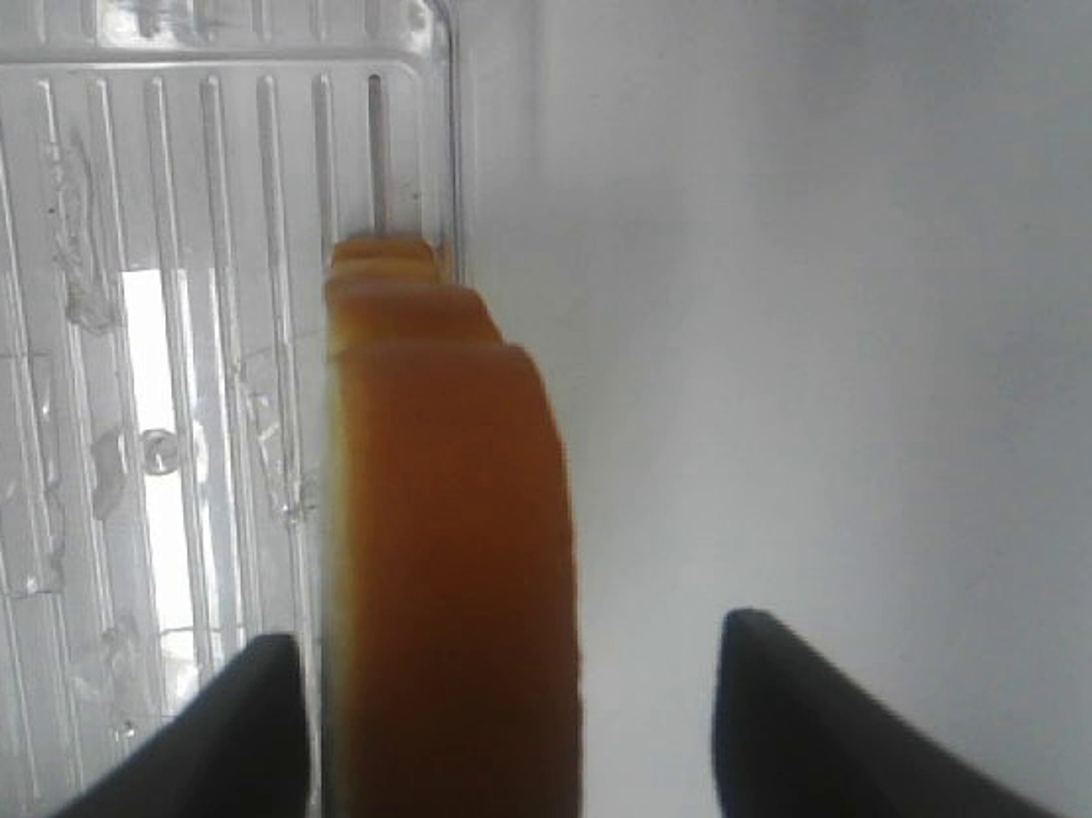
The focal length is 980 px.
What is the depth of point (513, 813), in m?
0.092
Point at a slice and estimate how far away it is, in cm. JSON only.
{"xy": [450, 708], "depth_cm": 9.0}
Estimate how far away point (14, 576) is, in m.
0.224
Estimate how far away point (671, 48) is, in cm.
20.5
